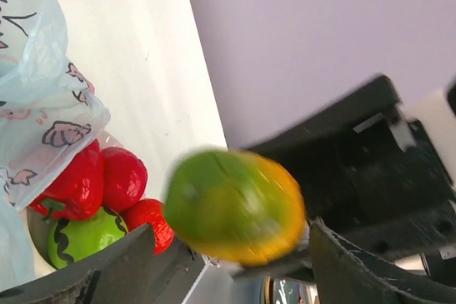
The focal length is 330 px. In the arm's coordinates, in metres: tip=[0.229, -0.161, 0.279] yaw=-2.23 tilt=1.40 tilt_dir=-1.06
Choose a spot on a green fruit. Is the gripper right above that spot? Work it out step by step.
Green fruit: pixel (74, 241)
Where the gripper would land: (230, 224)
Offset right in the picture ≈ 0.092 m (as if seen from straight overhead; perspective puts the point's pixel left of the landing spot)
Offset up in the picture ≈ 0.007 m (as if seen from straight overhead; perspective puts the point's pixel below the landing spot)
Picture right, in the arm's axes = (cos(yaw), sin(yaw)) = (cos(-2.23), sin(-2.23)) = (-0.612, -0.790)
Picture up, in the arm's axes = (-sin(yaw), cos(yaw)) = (0.790, -0.612)
Move = offset right · picture right + offset up · picture up = 0.092 · (-0.612, -0.790) + 0.007 · (0.790, -0.612) = (-0.051, -0.077) m
Target = tip + move = (0.229, -0.161) + (-0.051, -0.077) = (0.178, -0.238) m
Length of the move = √((-0.051)² + (-0.077)²) = 0.092 m
Lined up (within 0.02 m)? 0.092 ≥ 0.02, so no
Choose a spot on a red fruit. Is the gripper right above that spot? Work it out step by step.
Red fruit: pixel (126, 172)
Where the gripper would land: (230, 224)
Offset right in the picture ≈ 0.139 m (as if seen from straight overhead; perspective puts the point's pixel left of the landing spot)
Offset up in the picture ≈ 0.088 m
Picture right, in the arm's axes = (cos(yaw), sin(yaw)) = (cos(-2.23), sin(-2.23)) = (-0.612, -0.790)
Picture up, in the arm's axes = (-sin(yaw), cos(yaw)) = (0.790, -0.612)
Move = offset right · picture right + offset up · picture up = 0.139 · (-0.612, -0.790) + 0.088 · (0.790, -0.612) = (-0.016, -0.164) m
Target = tip + move = (0.229, -0.161) + (-0.016, -0.164) = (0.213, -0.325) m
Length of the move = √((-0.016)² + (-0.164)²) = 0.165 m
Lined up (within 0.02 m)? 0.165 ≥ 0.02, so no
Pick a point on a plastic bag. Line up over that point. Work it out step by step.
Plastic bag: pixel (33, 112)
Where the gripper would land: (230, 224)
Offset right in the picture ≈ 0.036 m (as if seen from straight overhead; perspective puts the point's pixel left of the landing spot)
Offset up in the picture ≈ 0.120 m
Picture right, in the arm's axes = (cos(yaw), sin(yaw)) = (cos(-2.23), sin(-2.23)) = (-0.612, -0.790)
Picture up, in the arm's axes = (-sin(yaw), cos(yaw)) = (0.790, -0.612)
Move = offset right · picture right + offset up · picture up = 0.036 · (-0.612, -0.790) + 0.120 · (0.790, -0.612) = (0.073, -0.102) m
Target = tip + move = (0.229, -0.161) + (0.073, -0.102) = (0.302, -0.263) m
Length of the move = √(0.073² + (-0.102)²) = 0.125 m
Lined up before the move (within 0.02 m)? 0.125 ≥ 0.02, so no
